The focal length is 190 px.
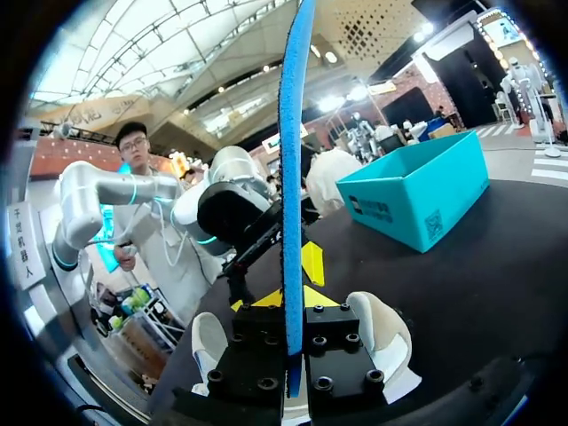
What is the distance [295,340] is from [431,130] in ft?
10.507

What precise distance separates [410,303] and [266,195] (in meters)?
0.282

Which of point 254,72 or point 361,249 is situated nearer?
point 361,249

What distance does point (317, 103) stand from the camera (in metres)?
5.661

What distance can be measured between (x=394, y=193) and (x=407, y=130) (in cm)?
434.5

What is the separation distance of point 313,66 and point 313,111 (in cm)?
175.6

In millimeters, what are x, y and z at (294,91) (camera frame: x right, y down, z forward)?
(-1, -47, 59)

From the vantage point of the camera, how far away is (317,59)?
4608 mm

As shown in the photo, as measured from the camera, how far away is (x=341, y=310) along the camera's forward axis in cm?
7.9

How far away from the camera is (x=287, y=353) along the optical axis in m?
0.064

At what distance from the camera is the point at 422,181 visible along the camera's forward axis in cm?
24.5

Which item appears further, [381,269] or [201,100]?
[201,100]

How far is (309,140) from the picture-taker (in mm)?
6174

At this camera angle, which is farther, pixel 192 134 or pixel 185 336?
pixel 192 134

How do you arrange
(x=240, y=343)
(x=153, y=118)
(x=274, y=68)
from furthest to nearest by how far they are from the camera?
(x=274, y=68) → (x=153, y=118) → (x=240, y=343)

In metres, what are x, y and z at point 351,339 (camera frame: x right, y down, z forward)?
(0.023, 0.050, 0.064)

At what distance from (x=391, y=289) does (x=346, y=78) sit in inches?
271.43

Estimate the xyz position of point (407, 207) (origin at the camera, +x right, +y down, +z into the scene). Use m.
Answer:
(0.180, -0.018, 0.265)

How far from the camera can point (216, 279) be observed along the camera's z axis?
79.6cm

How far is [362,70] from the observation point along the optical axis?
453.1 cm

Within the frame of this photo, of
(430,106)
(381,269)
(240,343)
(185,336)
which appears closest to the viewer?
(240,343)

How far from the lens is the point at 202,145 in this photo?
19.614 feet

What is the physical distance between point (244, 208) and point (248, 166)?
13.3 centimetres
